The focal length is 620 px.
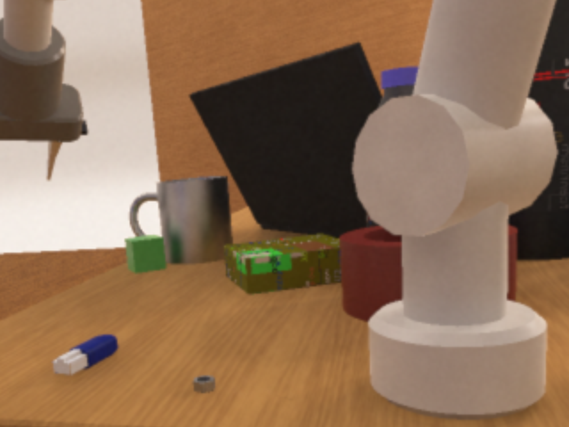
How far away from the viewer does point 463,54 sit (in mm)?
238

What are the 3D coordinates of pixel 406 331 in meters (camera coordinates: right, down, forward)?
(0.048, 0.047, 0.253)

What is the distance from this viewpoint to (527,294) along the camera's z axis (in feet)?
1.430

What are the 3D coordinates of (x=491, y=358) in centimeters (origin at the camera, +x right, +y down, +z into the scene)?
(7.6, 5.5, 24.1)

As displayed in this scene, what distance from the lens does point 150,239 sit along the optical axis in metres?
0.613

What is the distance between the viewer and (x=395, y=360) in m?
0.255

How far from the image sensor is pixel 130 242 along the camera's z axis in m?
0.610

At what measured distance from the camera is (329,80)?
1.977 ft

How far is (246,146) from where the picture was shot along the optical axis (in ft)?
2.588

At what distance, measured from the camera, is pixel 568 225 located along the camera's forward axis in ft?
1.775

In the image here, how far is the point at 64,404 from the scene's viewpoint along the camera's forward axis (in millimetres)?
277

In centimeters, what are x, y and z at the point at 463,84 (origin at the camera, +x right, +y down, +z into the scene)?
(6.2, -4.5, 24.0)
